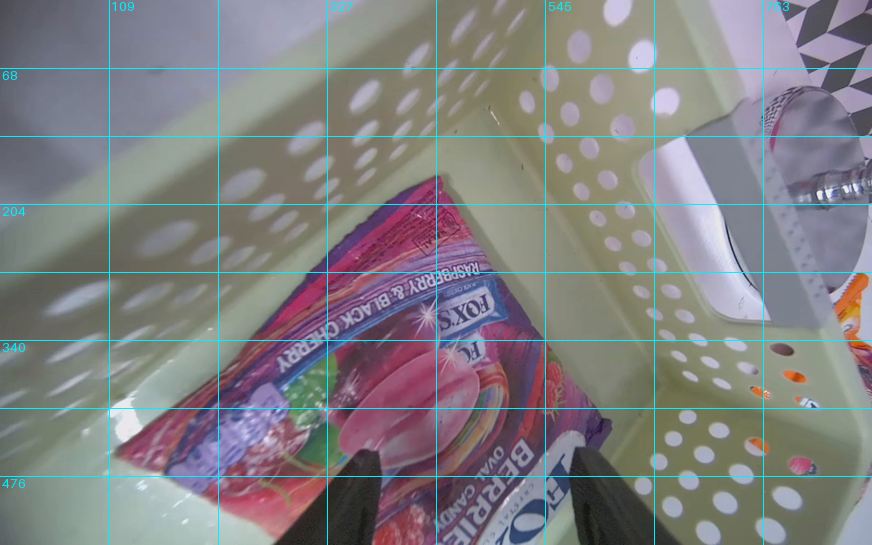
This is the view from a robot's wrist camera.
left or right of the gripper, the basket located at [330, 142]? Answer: Left
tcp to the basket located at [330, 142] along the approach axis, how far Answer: 2.4 cm
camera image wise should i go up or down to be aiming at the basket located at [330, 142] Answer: Up
